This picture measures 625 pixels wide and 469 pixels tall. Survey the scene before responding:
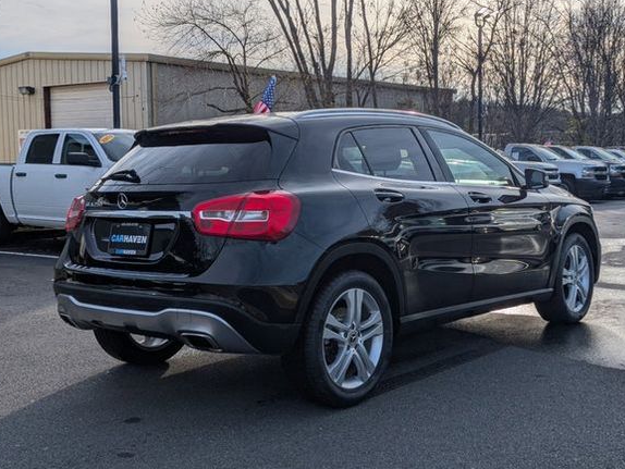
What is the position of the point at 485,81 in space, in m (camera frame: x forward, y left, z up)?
(34.88, -7.64, 6.79)

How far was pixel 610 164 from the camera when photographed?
996 inches

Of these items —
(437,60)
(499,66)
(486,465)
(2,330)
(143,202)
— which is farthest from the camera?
(499,66)

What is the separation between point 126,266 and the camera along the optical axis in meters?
4.38

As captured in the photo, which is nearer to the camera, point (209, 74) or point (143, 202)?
point (143, 202)

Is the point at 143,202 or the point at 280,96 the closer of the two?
the point at 143,202

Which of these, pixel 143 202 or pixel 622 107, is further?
pixel 622 107

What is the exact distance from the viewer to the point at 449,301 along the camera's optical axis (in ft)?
17.2

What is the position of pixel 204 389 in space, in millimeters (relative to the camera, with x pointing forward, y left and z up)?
(4850, 666, -950)

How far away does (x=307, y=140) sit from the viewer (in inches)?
181

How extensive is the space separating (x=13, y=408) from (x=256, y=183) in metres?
1.86

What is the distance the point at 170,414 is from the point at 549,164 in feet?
64.6

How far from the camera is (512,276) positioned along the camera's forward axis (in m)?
5.82

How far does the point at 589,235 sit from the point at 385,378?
2.79m

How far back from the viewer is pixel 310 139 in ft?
15.2

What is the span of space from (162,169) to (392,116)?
1.66 m

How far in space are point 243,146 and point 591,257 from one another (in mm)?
3742

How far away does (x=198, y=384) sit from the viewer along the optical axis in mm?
4944

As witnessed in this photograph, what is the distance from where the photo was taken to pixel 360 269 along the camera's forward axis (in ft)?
15.4

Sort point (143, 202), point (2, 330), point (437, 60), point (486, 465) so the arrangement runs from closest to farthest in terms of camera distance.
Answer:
point (486, 465) → point (143, 202) → point (2, 330) → point (437, 60)

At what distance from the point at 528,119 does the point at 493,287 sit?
32818 mm

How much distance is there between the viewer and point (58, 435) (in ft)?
13.2

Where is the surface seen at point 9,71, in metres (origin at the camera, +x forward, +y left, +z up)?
(29.62, 11.38, 6.13)
